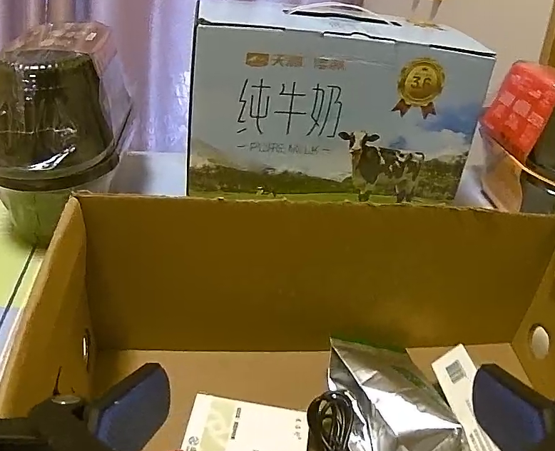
Operator: Report the depth difference of the point at <150, 104> with respect to the blue milk carton box at <332, 109>. Measure in mm.
Robot: 960 mm
Operator: the depth at the open cardboard box at <303, 252> (mm)?
Robot: 332 mm
Operator: Find out if the silver foil pouch at <396, 430> is farther than 150 mm from the camera
Yes or no?
Robot: yes
Operator: What's the distance from my viewpoint to the point at <210, 118> (mm)?
Robot: 450 mm
Operator: I'd like the distance from the camera to the point at <243, 444>. Measure in mm.
Robot: 290 mm
Operator: For the point at <196, 89> and the point at <108, 280>, whose distance to the camera is larger?
Robot: the point at <196, 89>
Operator: How far from the camera would you say the point at <415, 361> is (mm)?
Robot: 384 mm
Operator: What depth does the camera see the point at <367, 188> at (mm)?
Robot: 511 mm
